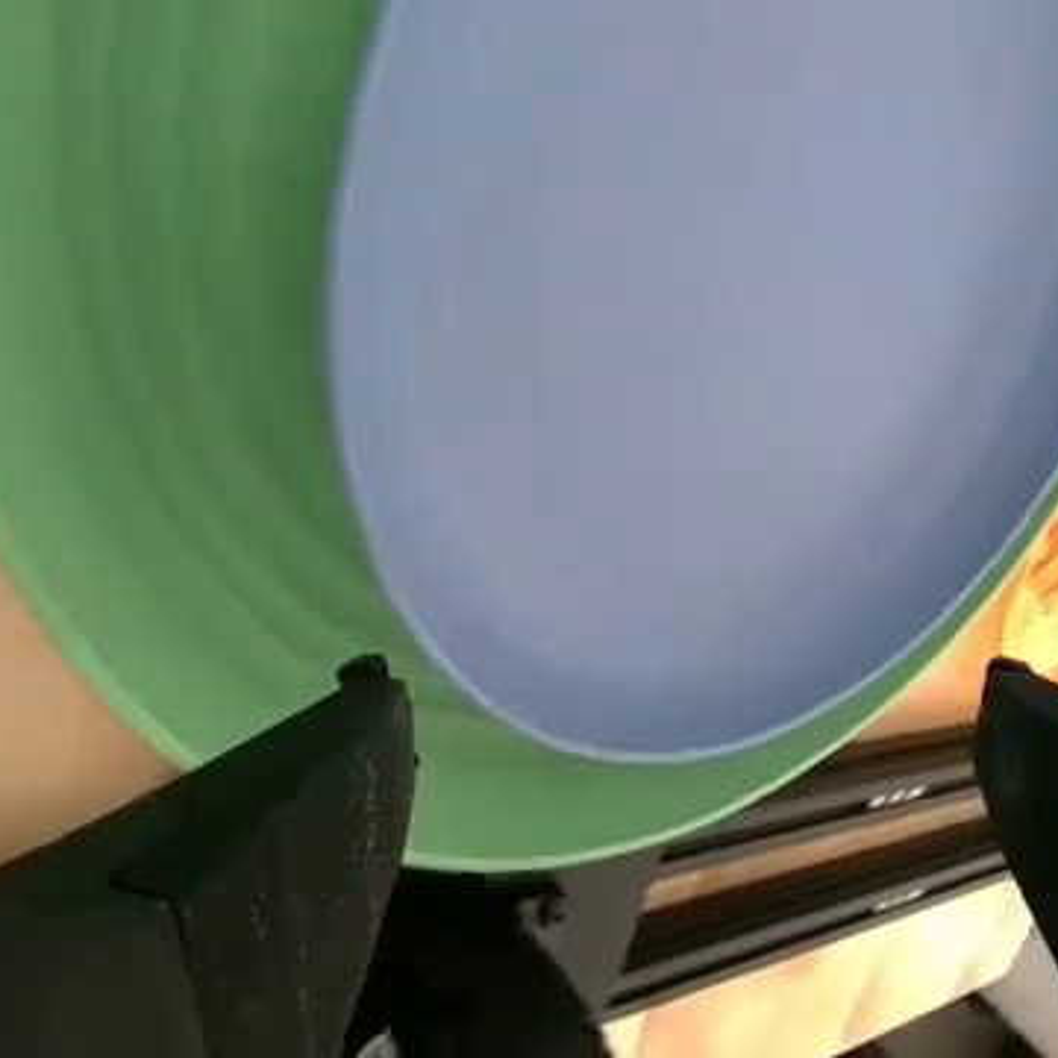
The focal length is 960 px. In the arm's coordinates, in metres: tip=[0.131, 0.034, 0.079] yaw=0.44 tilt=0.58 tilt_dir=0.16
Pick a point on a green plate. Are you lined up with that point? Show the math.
Green plate: pixel (107, 133)
Going straight down, the gripper lands at: (396, 414)
Gap right in the image ≈ -0.040 m
Gap up in the image ≈ 0.054 m
Image right, in the arm's axes = (cos(yaw), sin(yaw)) = (cos(0.44), sin(0.44)) = (0.905, 0.426)
Image up, in the arm's axes = (-sin(yaw), cos(yaw)) = (-0.426, 0.905)
Move = gap right * image right + gap up * image up = -0.040 * (0.905, 0.426) + 0.054 * (-0.426, 0.905) = (-0.059, 0.032) m
Target = tip + move = (0.131, 0.034) + (-0.059, 0.032) = (0.072, 0.066) m
Distance to move = sqrt((-0.059)^2 + 0.032^2) = 0.067 m
Lined up (within 0.02 m)? 0.067 >= 0.02, so no
